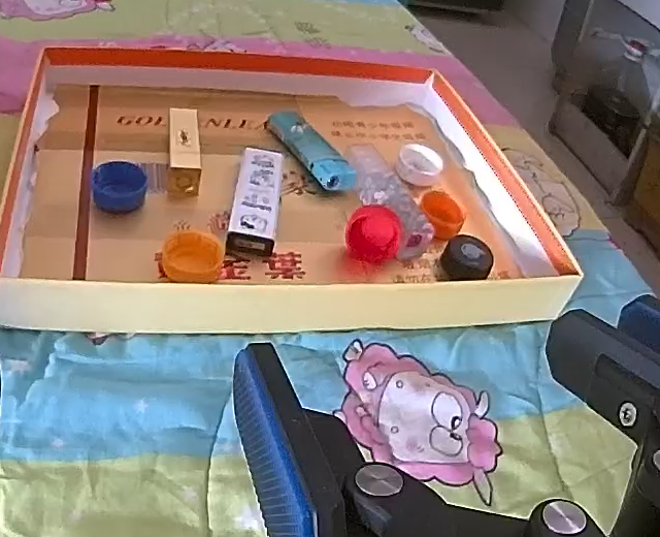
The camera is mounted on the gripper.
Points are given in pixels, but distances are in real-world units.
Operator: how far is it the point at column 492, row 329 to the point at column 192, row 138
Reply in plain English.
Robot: 20.0 cm or so.
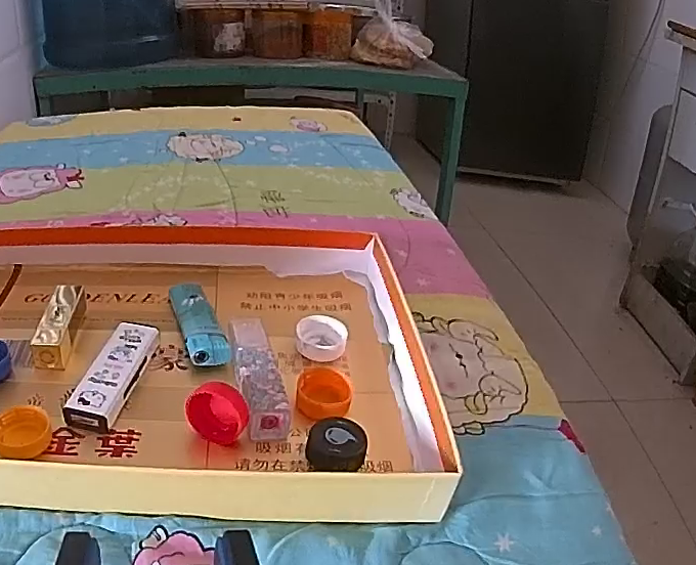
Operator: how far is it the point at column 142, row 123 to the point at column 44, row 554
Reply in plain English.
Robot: 65.3 cm or so.
